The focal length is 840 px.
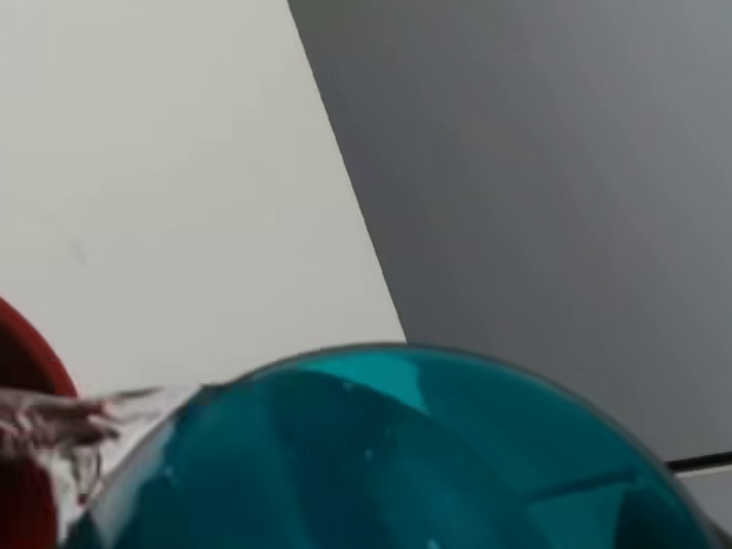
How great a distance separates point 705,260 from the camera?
0.384 meters

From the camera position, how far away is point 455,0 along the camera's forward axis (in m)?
0.454

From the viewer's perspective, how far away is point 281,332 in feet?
0.962

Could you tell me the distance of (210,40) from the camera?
0.309 m

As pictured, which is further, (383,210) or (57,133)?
(383,210)

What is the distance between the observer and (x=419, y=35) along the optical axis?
473 mm

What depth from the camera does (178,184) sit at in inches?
11.17

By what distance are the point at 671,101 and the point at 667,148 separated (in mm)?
21

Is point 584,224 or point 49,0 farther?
point 584,224

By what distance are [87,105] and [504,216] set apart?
9.67 inches

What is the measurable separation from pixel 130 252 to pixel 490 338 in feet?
0.835

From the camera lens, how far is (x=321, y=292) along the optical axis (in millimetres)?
309

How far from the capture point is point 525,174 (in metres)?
0.441

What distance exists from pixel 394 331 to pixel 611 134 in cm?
16.0

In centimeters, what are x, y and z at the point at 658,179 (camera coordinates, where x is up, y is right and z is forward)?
(4.4, 13.5, 39.4)

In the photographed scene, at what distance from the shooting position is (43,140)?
259 mm

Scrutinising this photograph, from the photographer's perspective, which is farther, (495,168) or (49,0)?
(495,168)

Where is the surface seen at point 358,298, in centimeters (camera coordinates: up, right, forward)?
(-0.9, -0.3, 32.0)

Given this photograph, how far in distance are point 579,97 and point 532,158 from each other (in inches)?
1.53

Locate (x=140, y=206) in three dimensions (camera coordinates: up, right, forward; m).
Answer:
(0.022, -0.073, 0.273)

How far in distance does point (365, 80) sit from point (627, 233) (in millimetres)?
186
